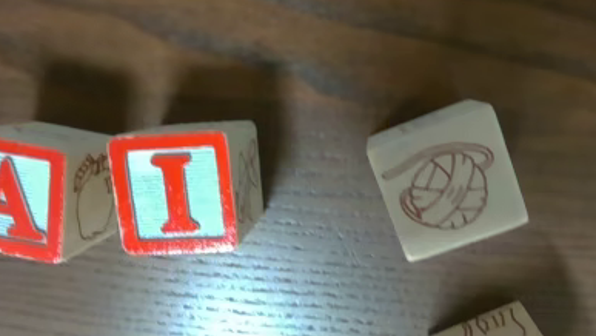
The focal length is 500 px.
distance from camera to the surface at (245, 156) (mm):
133
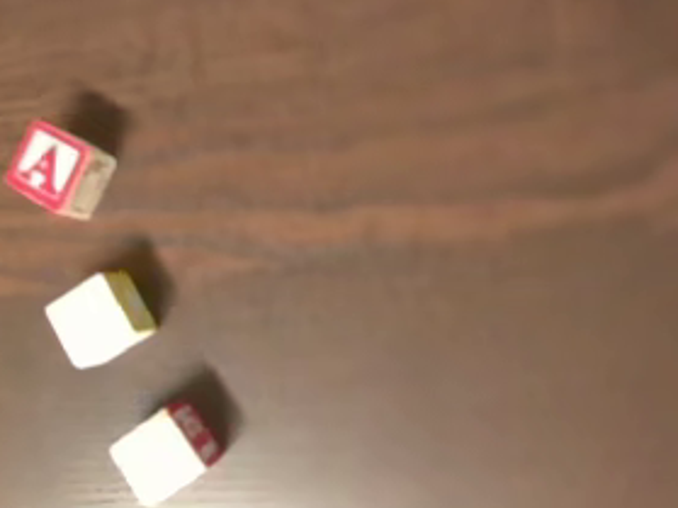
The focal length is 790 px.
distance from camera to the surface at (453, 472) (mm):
321
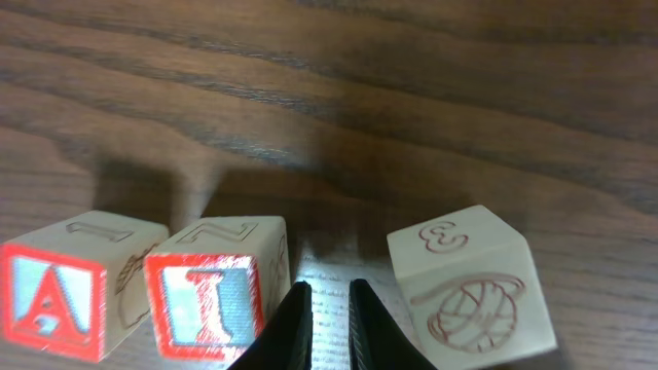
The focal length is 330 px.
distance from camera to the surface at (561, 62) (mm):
92
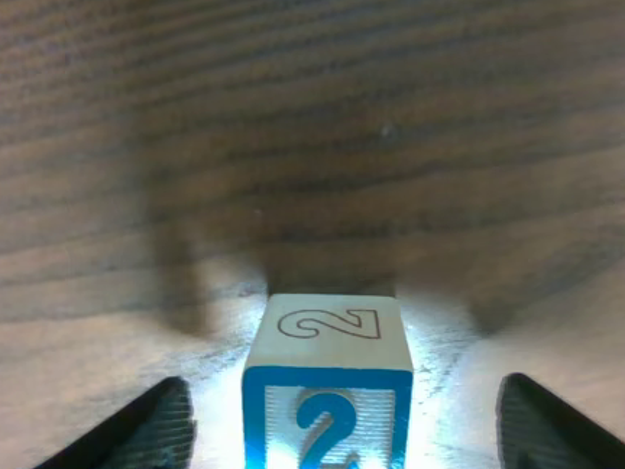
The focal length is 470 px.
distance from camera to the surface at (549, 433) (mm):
69
